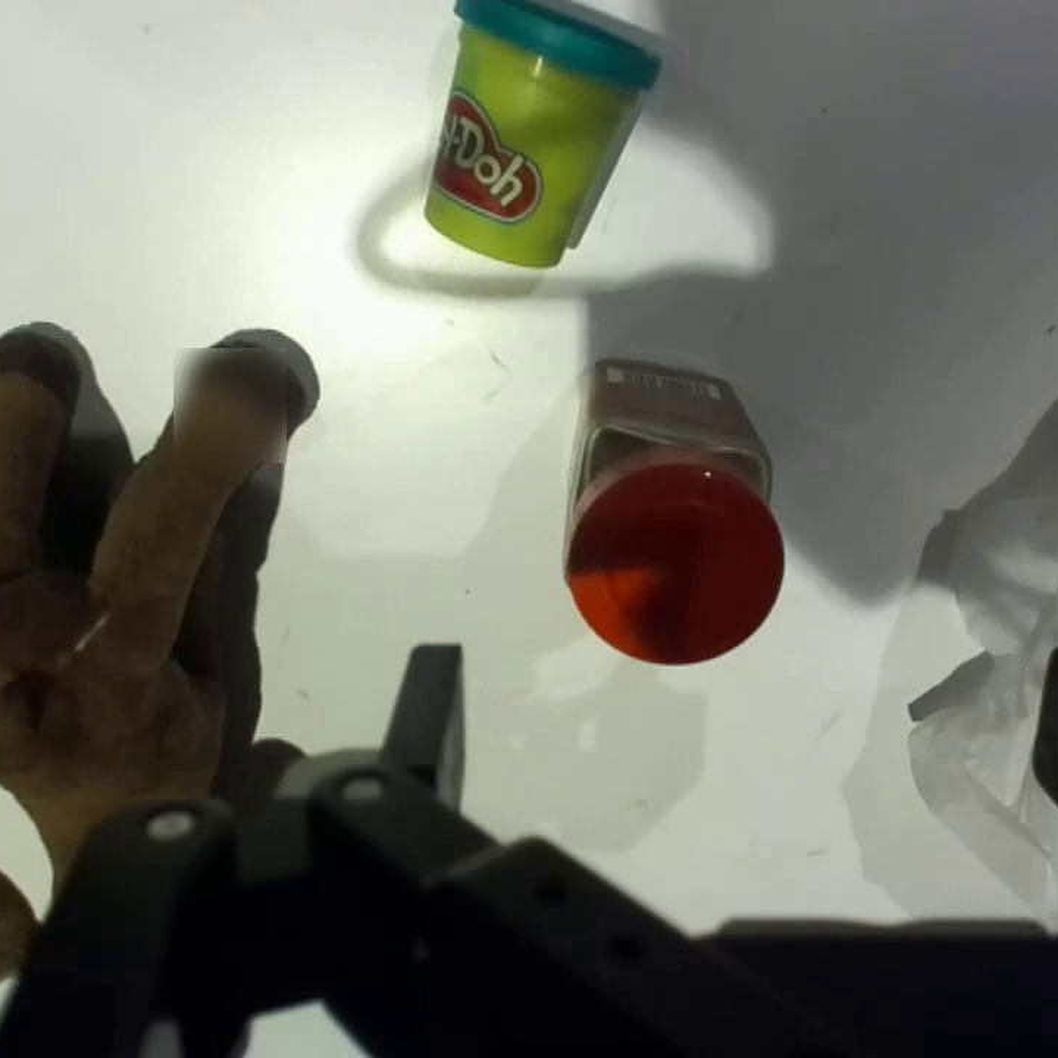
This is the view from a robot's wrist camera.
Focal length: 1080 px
Looking from the camera, where would a wedge on the brown plush animal stop it from drifting sideways into the red lid, right or left?
right
If this image were rotated 180 degrees, on which side of the brown plush animal would the red lid be, left or right?
left
